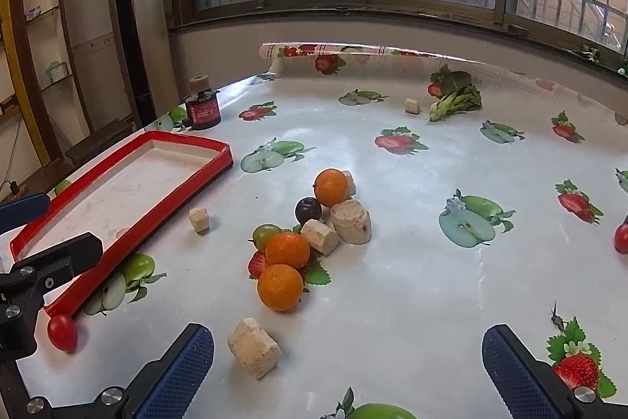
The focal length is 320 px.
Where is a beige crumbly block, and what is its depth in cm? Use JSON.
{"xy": [351, 221], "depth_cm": 28.1}
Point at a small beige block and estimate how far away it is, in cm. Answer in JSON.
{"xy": [253, 346], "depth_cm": 19.1}
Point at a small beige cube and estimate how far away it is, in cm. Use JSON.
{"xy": [200, 221], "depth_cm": 29.5}
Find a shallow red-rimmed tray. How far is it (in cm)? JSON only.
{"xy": [197, 160], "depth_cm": 41.3}
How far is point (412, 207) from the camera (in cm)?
33.4
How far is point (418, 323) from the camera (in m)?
0.234
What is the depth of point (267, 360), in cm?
19.2
